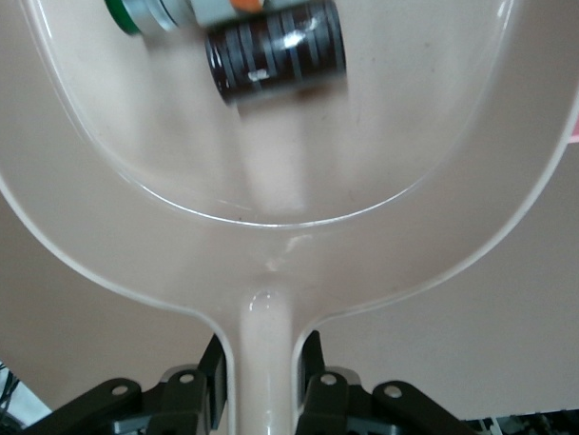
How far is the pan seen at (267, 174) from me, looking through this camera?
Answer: around 17.7 cm
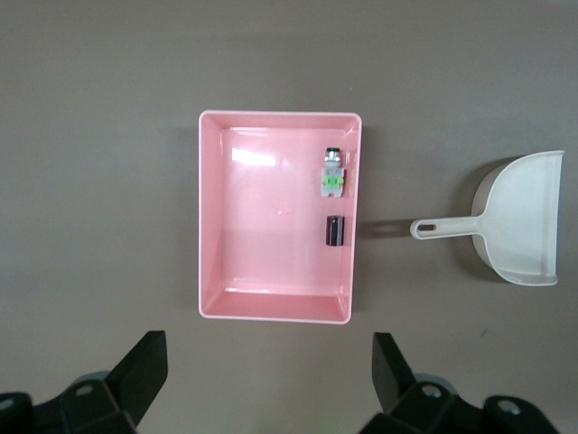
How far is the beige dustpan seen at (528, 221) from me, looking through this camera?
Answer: around 61.9 cm
